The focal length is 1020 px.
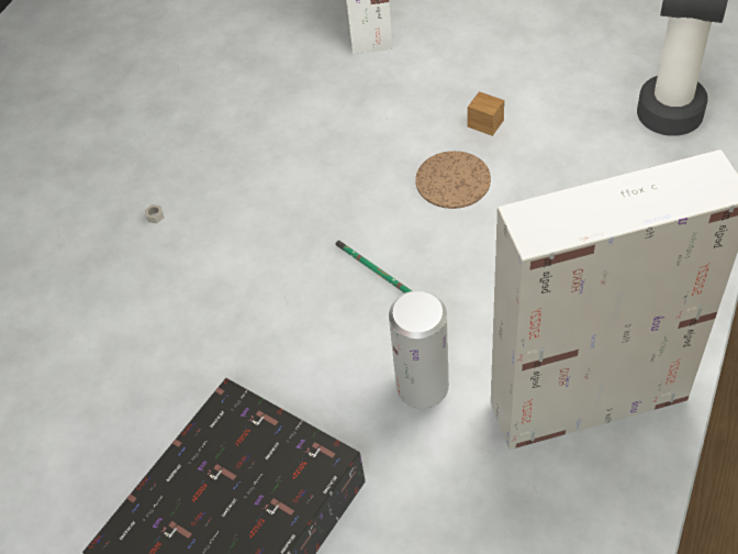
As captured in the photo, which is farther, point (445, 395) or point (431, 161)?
point (431, 161)

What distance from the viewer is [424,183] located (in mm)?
1199

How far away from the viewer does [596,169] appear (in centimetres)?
119.6

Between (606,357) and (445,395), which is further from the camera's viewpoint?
(445,395)

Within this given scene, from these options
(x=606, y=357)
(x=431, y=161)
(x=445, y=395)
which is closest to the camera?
(x=606, y=357)

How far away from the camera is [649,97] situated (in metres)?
1.21

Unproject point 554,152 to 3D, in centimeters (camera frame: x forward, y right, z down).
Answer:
(121.8, 21.9, -14.8)

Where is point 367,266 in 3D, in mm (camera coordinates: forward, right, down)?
(1131, -2, -12)

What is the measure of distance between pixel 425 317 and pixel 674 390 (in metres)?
0.26

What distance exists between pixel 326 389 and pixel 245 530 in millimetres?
197

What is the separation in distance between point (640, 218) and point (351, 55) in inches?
26.47

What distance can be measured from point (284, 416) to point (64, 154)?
52.6 centimetres

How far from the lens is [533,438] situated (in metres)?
0.98

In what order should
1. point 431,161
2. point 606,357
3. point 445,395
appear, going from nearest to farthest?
point 606,357
point 445,395
point 431,161

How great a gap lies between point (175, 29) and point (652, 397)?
0.83 metres

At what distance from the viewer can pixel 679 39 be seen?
44.25 inches

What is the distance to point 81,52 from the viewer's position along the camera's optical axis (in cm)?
139.8

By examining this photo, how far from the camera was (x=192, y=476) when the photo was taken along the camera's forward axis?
36.51 inches

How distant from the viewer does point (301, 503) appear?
2.963ft

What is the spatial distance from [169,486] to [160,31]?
28.64 inches

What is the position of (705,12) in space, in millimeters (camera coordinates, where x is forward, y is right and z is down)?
(1079, 353, -277)

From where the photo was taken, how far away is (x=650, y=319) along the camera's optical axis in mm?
866
